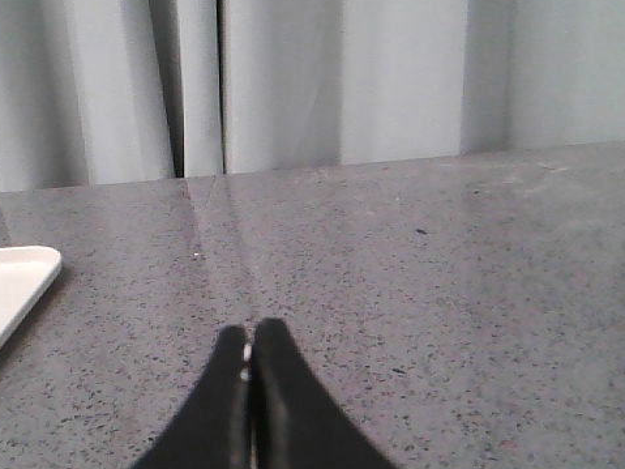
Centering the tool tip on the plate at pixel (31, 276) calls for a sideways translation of fifteen centimetres left.
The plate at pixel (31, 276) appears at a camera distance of forty-four centimetres.
